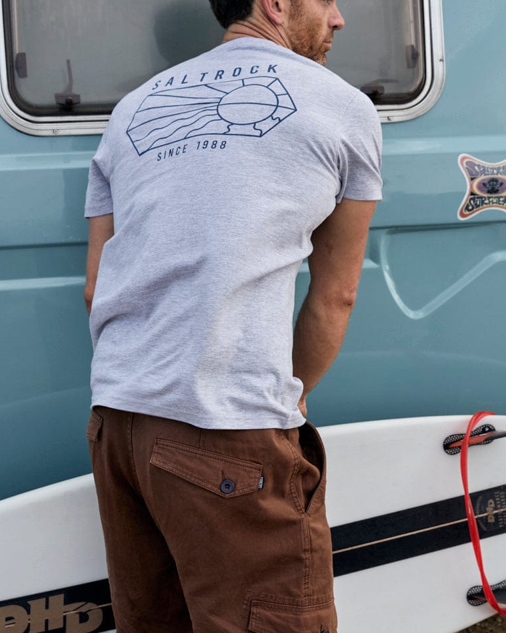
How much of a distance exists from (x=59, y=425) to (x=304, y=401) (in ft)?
2.04

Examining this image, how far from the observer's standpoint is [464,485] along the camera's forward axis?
209 centimetres

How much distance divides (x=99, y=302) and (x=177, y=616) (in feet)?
2.09

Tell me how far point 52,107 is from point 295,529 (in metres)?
1.06

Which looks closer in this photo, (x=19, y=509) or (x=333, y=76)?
(x=333, y=76)

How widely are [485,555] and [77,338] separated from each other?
1145 millimetres

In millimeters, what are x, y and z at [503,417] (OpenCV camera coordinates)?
(609, 246, 2112)

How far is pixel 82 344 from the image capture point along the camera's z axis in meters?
1.94

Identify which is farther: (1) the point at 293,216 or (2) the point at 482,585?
(2) the point at 482,585

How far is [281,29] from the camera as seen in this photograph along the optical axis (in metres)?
1.56

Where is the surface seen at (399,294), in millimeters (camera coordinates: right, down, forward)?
(349, -53, 2061)

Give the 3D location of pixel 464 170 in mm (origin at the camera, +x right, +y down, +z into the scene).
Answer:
(490, -338, 2013)

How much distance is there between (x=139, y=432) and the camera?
4.61 ft

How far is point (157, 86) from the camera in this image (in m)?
1.52

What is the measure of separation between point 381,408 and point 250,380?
809mm

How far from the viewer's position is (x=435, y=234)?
2048 millimetres

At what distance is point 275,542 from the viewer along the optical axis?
4.56 ft

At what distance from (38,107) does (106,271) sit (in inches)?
22.7

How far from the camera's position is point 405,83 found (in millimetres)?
2021

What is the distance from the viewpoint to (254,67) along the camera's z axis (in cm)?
144

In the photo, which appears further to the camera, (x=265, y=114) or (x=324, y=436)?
(x=324, y=436)
